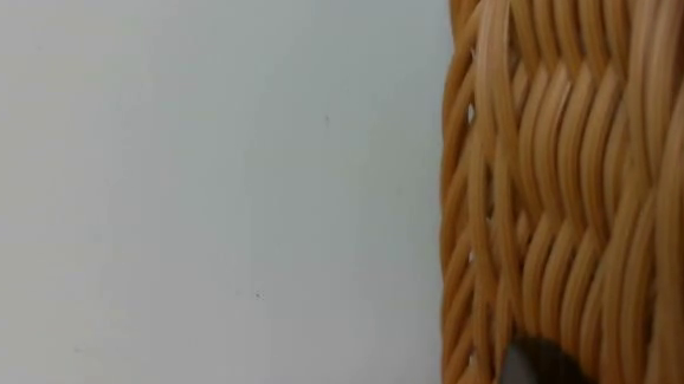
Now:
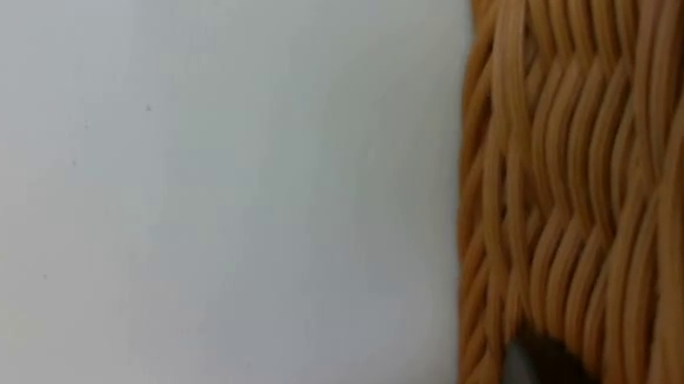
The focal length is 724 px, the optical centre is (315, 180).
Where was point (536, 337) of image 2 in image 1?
on the gripper
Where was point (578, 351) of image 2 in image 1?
on the gripper
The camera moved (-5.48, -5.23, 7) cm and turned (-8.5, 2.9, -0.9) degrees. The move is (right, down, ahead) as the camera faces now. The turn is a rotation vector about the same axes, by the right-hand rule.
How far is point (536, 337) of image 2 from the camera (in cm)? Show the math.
In image 1: it moves with the camera, so can't triangulate
Estimated depth ≈ 11.5 cm
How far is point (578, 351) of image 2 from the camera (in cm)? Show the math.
In image 1: it moves with the camera, so can't triangulate
Estimated depth ≈ 10.5 cm
